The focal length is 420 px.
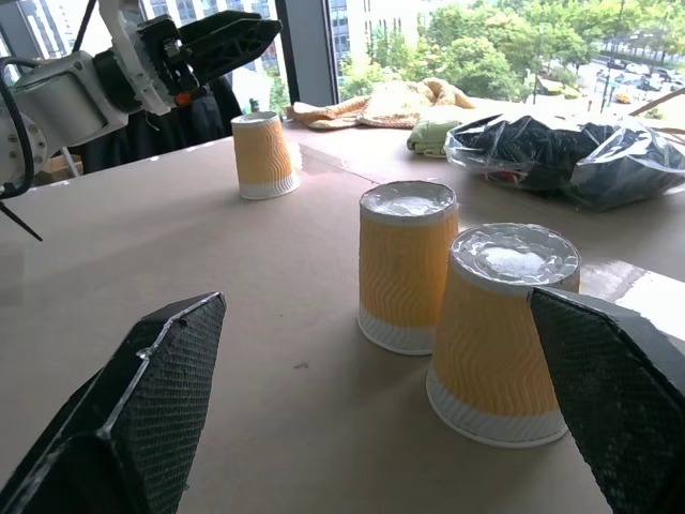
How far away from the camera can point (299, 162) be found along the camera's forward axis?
592mm

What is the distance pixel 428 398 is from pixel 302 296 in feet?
0.421

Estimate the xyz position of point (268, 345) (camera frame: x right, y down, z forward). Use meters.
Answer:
(-0.043, 0.056, 0.272)

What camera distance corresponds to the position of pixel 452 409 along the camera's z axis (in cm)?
20.2

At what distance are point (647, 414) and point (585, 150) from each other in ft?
1.192

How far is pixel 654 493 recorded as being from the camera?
0.062 m

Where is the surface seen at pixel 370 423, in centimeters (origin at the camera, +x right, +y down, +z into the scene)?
(1.8, 8.2, 21.0)

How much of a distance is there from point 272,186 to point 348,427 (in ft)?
1.079

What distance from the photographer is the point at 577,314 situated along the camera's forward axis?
81 millimetres

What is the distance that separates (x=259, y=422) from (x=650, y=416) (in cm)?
19.0

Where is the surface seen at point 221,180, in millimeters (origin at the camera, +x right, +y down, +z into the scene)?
(-152, -103, 569)

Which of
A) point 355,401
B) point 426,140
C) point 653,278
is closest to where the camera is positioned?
point 355,401

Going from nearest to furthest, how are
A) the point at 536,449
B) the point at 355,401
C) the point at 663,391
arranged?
the point at 663,391, the point at 536,449, the point at 355,401

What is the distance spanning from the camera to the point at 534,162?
0.388 m

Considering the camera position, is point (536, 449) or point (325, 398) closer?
point (536, 449)

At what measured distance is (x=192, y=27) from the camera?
0.319 meters

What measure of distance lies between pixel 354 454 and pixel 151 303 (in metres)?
0.211

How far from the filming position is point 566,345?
0.084 m

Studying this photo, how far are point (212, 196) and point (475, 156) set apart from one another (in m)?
0.306

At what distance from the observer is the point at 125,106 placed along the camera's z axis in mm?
325

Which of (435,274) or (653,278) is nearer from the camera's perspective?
(435,274)

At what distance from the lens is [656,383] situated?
61 millimetres
